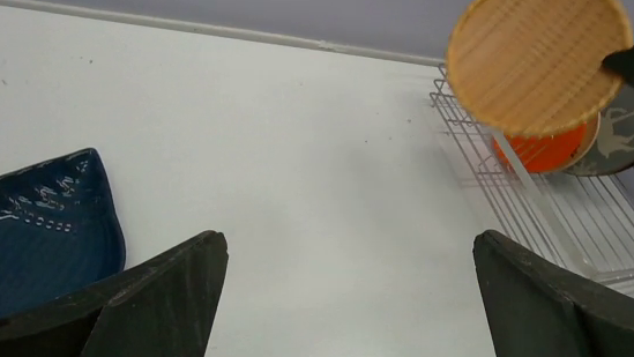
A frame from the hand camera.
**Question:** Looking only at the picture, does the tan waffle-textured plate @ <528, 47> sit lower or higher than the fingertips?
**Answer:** Higher

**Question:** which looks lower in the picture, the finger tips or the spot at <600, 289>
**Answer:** The spot at <600, 289>

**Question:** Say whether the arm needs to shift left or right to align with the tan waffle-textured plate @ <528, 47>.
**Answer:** Right

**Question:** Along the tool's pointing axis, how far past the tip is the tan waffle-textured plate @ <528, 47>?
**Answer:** Around 30.8 centimeters

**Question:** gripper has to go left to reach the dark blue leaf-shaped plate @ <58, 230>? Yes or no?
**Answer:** Yes

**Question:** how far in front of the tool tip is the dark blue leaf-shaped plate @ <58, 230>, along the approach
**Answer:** Around 13.3 centimeters

